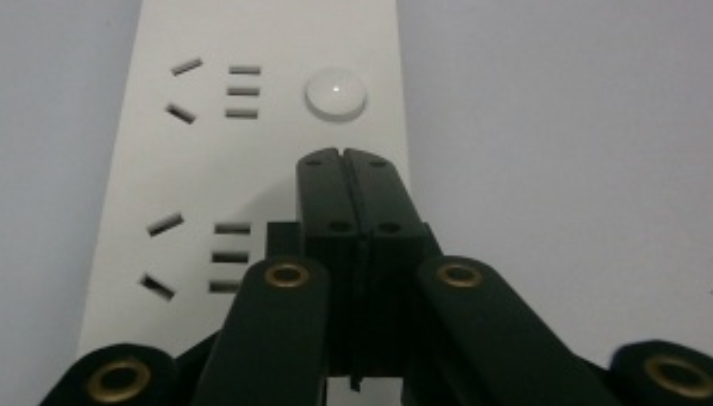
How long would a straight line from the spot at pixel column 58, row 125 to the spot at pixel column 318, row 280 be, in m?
0.114 metres
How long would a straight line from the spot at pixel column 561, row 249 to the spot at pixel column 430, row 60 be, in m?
0.073 metres
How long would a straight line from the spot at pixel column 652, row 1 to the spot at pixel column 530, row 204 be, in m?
0.102 metres
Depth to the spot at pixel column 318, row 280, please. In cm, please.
7.6 centimetres
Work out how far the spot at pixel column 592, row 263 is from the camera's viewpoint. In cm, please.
15.2 centimetres
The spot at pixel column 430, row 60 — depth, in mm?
177 millimetres
